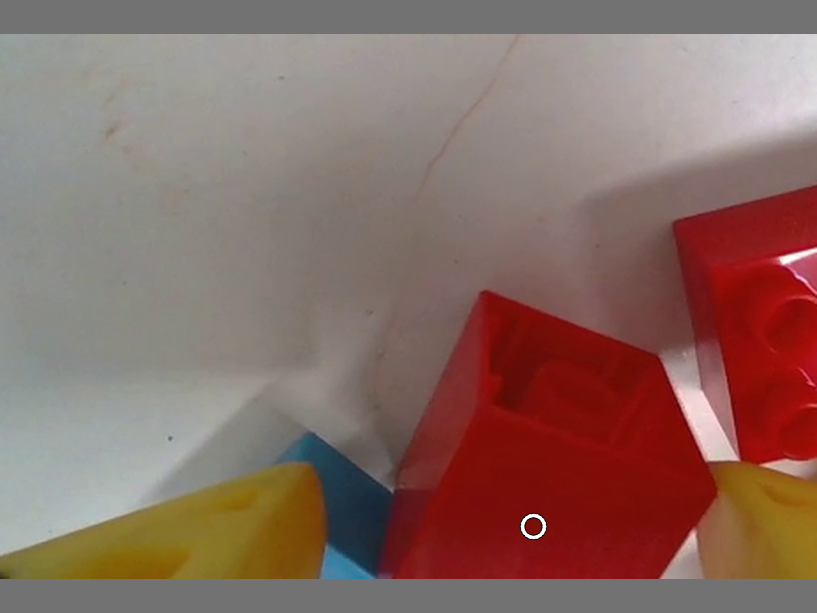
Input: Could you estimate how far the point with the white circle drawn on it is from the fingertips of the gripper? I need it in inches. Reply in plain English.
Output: 0.4 inches.
